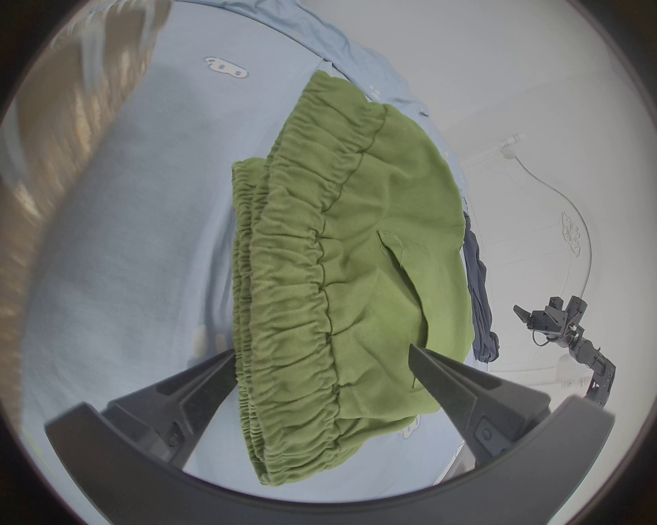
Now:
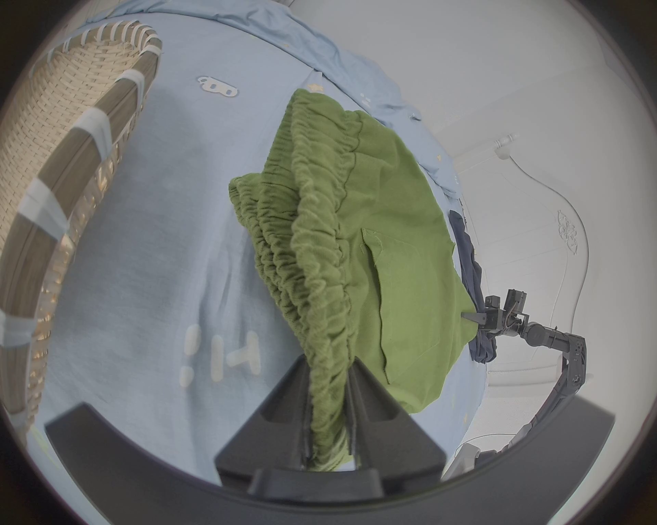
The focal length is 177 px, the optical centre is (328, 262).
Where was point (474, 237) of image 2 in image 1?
[478, 235]
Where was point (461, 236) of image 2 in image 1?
[466, 234]
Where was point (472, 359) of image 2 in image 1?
[475, 358]
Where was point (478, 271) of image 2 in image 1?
[483, 270]
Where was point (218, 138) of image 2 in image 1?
[226, 117]
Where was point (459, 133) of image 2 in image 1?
[464, 131]
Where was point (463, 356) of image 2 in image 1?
[469, 356]
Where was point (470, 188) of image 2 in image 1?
[475, 186]
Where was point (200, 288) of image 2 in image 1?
[201, 281]
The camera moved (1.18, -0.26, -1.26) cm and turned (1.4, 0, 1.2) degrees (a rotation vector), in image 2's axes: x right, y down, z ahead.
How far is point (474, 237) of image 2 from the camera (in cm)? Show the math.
Match in image 1: (478, 235)
Lens distortion: too large to triangulate
Depth ≈ 85.1 cm
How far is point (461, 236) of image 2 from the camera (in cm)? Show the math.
Match in image 1: (466, 234)
Lens distortion: too large to triangulate
Depth ≈ 52.1 cm
